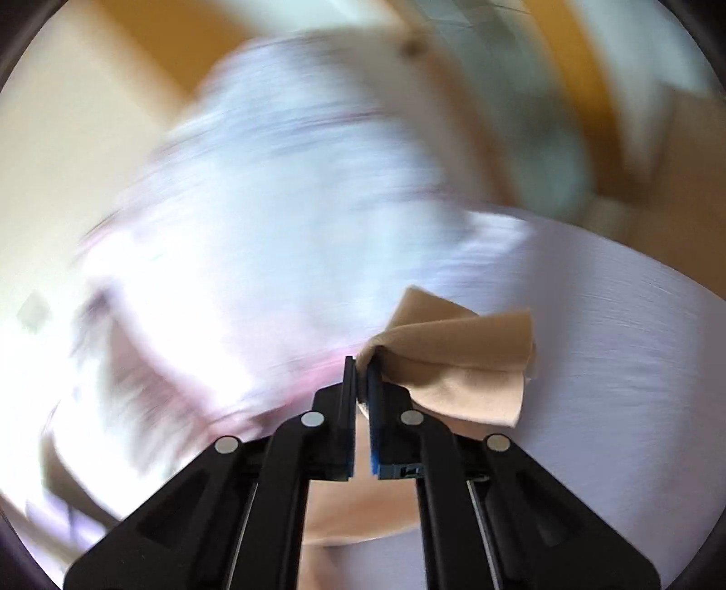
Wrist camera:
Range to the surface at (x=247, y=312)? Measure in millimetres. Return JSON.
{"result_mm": 267}

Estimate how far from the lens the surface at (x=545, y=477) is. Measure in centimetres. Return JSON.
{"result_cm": 4.8}

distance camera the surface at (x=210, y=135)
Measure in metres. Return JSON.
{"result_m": 0.214}

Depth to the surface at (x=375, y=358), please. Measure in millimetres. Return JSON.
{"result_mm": 119}

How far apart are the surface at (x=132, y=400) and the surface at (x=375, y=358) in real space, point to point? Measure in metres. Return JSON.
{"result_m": 0.402}

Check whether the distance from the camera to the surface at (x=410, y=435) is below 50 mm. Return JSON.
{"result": false}

